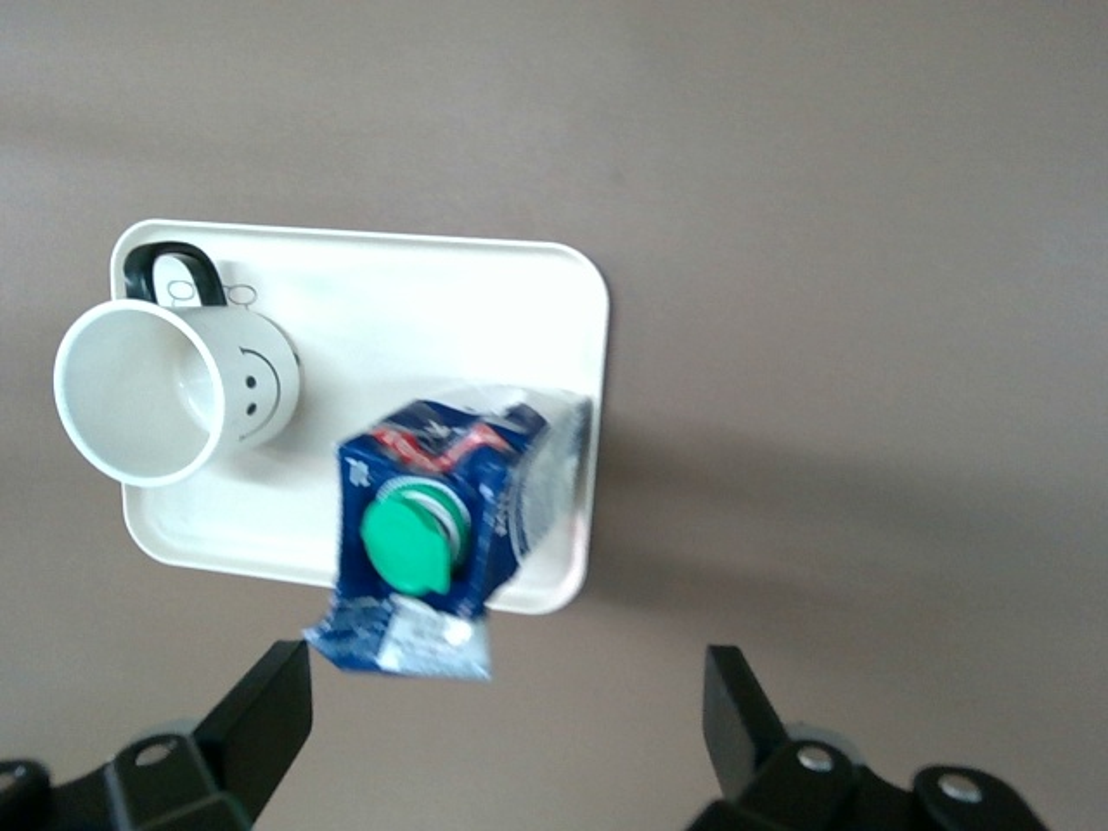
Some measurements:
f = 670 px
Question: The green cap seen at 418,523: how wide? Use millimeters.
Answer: Maybe 35mm.

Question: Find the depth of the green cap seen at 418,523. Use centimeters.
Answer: Roughly 21.5cm.

